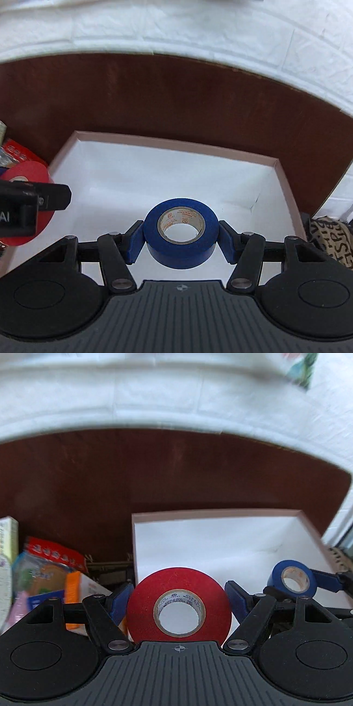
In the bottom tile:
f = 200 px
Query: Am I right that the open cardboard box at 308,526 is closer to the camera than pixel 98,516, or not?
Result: No.
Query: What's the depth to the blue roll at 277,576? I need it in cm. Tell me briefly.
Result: Depth: 19.7 cm.
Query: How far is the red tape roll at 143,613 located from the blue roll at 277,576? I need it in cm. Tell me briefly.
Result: 15.2 cm
